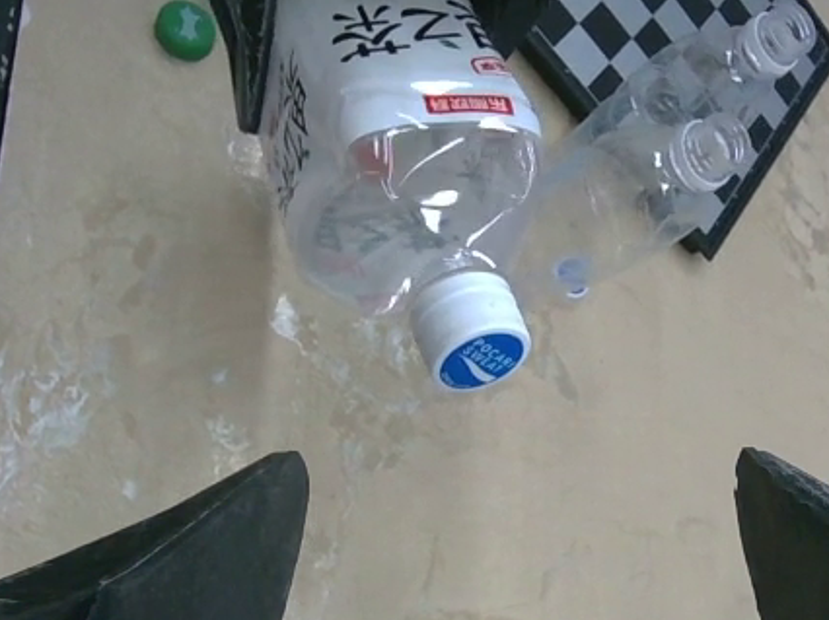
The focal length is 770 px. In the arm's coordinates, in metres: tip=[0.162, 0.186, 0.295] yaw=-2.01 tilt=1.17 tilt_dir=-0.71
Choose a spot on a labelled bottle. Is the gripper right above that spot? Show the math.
Labelled bottle: pixel (401, 133)
Spot straight below the gripper: (229, 515)
Offset right in the image ~ -0.007 m, ignoring height (the point only appears right of the landing spot because of the viewpoint)
Offset up in the image ~ 0.095 m
Image right, in the arm's axes = (cos(yaw), sin(yaw)) = (cos(-2.01), sin(-2.01)) = (-0.425, -0.905)
Image up, in the arm's axes = (-sin(yaw), cos(yaw)) = (0.905, -0.425)
Move = offset right * image right + offset up * image up = -0.007 * (-0.425, -0.905) + 0.095 * (0.905, -0.425) = (0.089, -0.034) m
Target = tip + move = (0.162, 0.186) + (0.089, -0.034) = (0.251, 0.152) m
Length of the move = sqrt(0.089**2 + (-0.034)**2) = 0.095 m
Lined up (within 0.02 m)? 0.095 >= 0.02, so no
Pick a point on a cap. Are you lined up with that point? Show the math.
Cap: pixel (469, 331)
Spot straight below the gripper: (229, 515)
Offset right in the image ~ 0.012 m
Offset up in the image ~ 0.041 m
Image right, in the arm's axes = (cos(yaw), sin(yaw)) = (cos(-2.01), sin(-2.01)) = (-0.425, -0.905)
Image up, in the arm's axes = (-sin(yaw), cos(yaw)) = (0.905, -0.425)
Move = offset right * image right + offset up * image up = 0.012 * (-0.425, -0.905) + 0.041 * (0.905, -0.425) = (0.032, -0.028) m
Target = tip + move = (0.162, 0.186) + (0.032, -0.028) = (0.194, 0.158) m
Length of the move = sqrt(0.032**2 + (-0.028)**2) = 0.043 m
Lined up (within 0.02 m)? 0.043 >= 0.02, so no
